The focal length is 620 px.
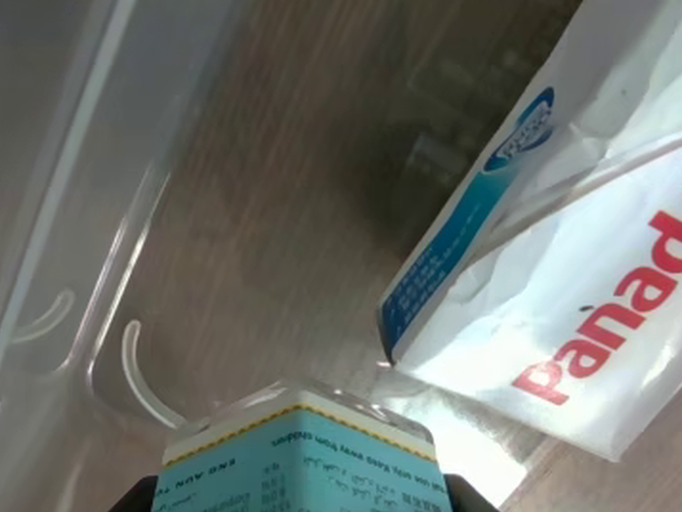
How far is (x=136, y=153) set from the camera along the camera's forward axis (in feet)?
0.400

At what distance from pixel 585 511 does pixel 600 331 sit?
0.290 feet

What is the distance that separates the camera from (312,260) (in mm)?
132

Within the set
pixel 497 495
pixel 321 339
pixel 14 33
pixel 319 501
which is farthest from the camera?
pixel 497 495

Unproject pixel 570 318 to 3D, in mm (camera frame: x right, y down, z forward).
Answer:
(36, 10, 100)

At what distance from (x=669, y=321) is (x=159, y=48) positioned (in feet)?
0.327

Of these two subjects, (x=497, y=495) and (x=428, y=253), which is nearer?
(x=428, y=253)

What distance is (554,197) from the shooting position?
0.093 m

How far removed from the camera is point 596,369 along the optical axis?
0.105 meters

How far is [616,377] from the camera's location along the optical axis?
0.106 m

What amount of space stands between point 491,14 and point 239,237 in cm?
6.4

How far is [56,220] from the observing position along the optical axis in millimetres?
127

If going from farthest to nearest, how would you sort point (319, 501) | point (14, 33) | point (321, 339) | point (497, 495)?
point (497, 495) → point (321, 339) → point (14, 33) → point (319, 501)

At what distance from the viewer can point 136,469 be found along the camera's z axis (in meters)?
0.154

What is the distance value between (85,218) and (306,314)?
5.1cm

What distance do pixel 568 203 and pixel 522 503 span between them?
103 millimetres

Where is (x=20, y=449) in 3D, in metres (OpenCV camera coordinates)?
(-0.082, 0.049, 0.151)

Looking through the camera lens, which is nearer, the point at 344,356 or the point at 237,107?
the point at 237,107

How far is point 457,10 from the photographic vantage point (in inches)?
4.47

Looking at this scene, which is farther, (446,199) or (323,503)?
(446,199)

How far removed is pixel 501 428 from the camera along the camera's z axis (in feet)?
0.501

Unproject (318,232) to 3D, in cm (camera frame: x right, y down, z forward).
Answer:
(-0.5, -0.5, 13.0)
